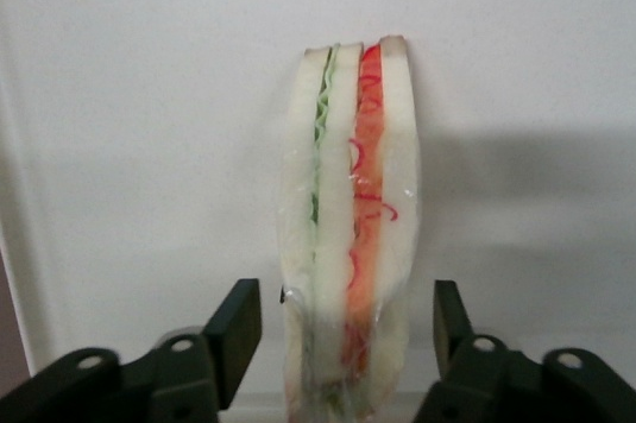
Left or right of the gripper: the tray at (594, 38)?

right

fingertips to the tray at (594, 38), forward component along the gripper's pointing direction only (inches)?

approximately 2.2 inches

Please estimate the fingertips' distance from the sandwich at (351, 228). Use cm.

approximately 2.9 centimeters

